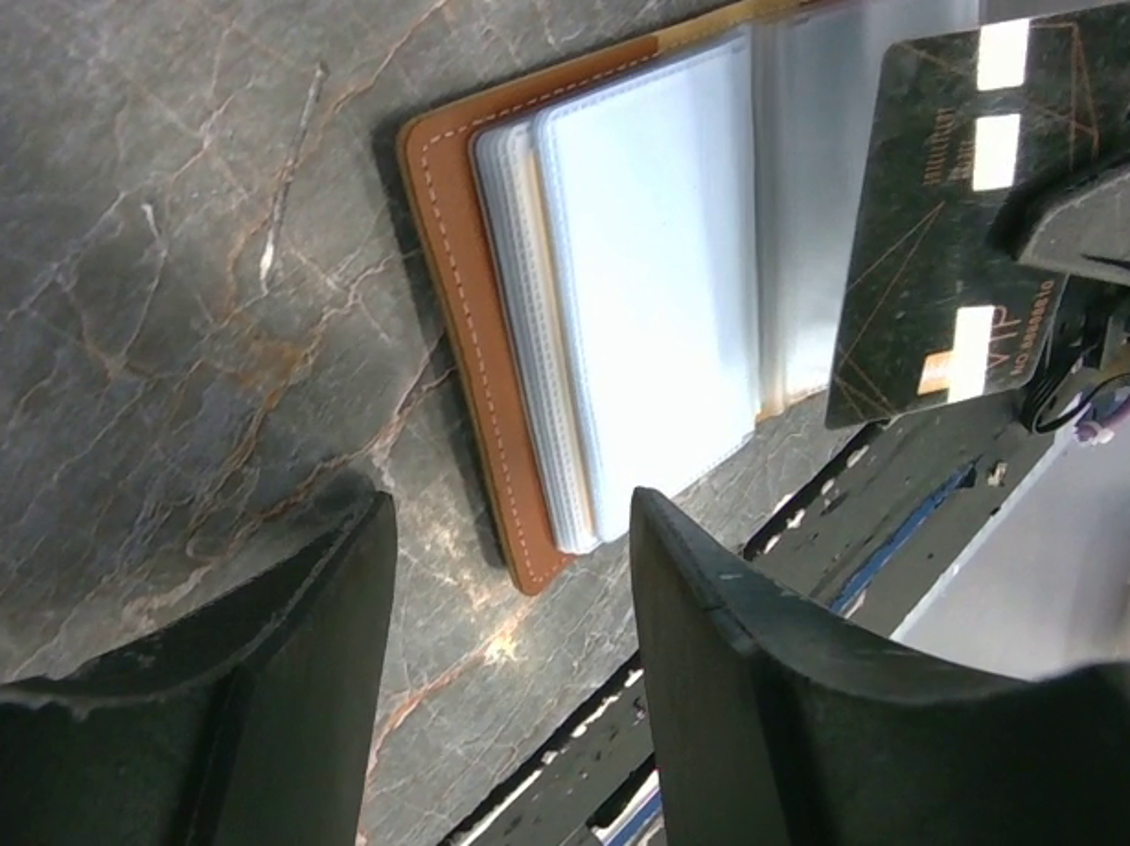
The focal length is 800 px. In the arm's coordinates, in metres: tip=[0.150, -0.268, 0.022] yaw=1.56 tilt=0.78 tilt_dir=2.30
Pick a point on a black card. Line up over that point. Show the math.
Black card: at (1002, 102)
Where the gripper would land: (462, 475)
Offset right in the image ≈ 0.085 m
Offset up in the image ≈ 0.071 m
Image right, in the arm's axes = (cos(yaw), sin(yaw)) = (cos(1.56), sin(1.56)) = (0.011, 1.000)
Image up, in the arm's axes = (-sin(yaw), cos(yaw)) = (-1.000, 0.011)
Move = offset right × image right + offset up × image up = 0.085 × (0.011, 1.000) + 0.071 × (-1.000, 0.011) = (-0.070, 0.086) m
Target = tip + move = (0.150, -0.268) + (-0.070, 0.086) = (0.080, -0.182) m
Distance to move = √((-0.070)² + 0.086²) = 0.111 m
Lined up before the move (within 0.02 m)? 0.111 ≥ 0.02, so no
